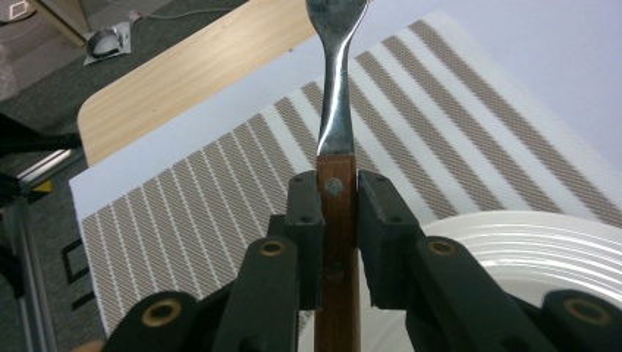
Looking at the surface at (490, 225) and the surface at (493, 44), the camera sits closer to the surface at (490, 225).
The distance from the camera to the surface at (600, 87) is 19.9 cm.
Depth comparison of the surface at (107, 143) and the surface at (216, 222): the farther is the surface at (107, 143).
Weighing the surface at (588, 100) against the surface at (395, 288) for camera distance, the nearer is the surface at (395, 288).
